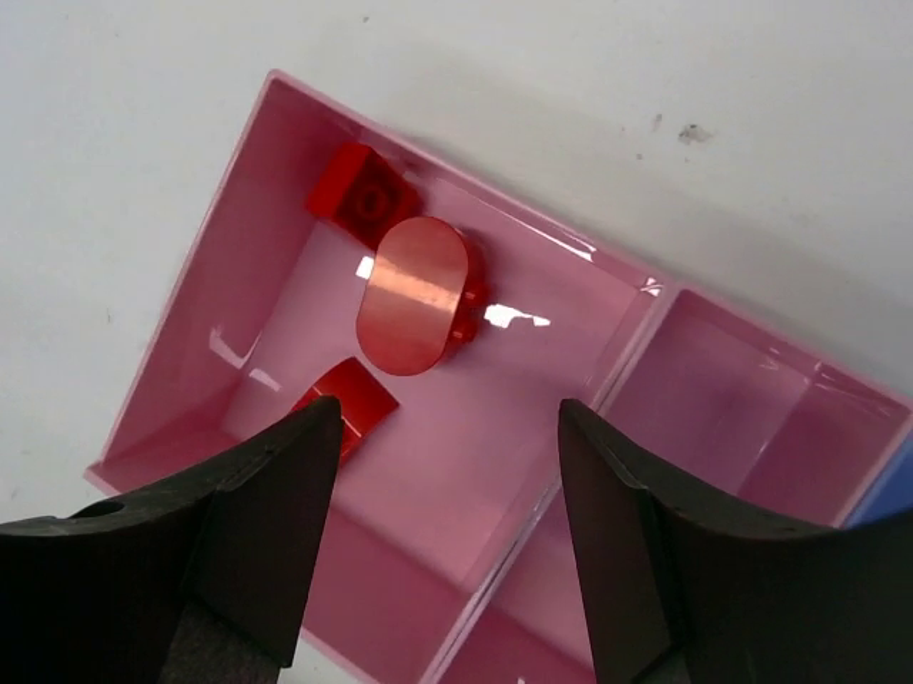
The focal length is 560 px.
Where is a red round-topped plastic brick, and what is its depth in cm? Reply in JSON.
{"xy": [425, 292], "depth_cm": 21.5}
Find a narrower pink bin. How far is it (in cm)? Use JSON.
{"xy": [445, 577], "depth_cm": 25.5}
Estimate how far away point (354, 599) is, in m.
0.217
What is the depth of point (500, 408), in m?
0.246
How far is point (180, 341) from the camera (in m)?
0.216
